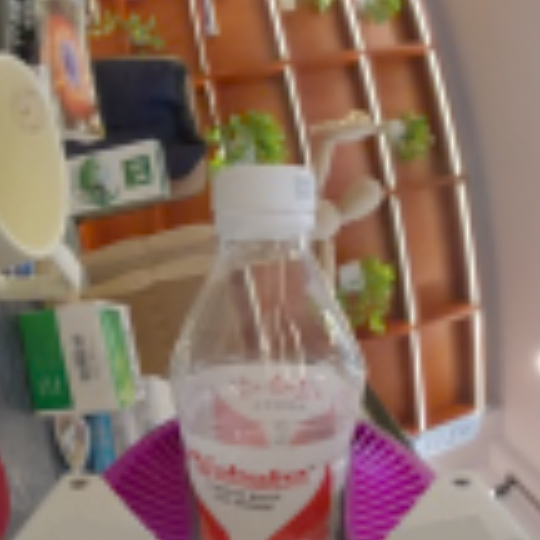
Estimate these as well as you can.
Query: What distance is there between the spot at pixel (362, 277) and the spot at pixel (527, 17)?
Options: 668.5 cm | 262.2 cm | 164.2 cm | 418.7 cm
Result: 164.2 cm
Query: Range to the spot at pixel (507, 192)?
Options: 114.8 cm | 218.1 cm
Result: 218.1 cm
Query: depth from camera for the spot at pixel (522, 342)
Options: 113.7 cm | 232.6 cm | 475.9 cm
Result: 232.6 cm
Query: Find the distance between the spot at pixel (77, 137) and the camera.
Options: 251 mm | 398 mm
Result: 398 mm
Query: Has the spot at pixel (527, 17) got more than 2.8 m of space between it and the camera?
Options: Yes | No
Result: No
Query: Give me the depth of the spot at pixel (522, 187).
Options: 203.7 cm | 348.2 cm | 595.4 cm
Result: 203.7 cm
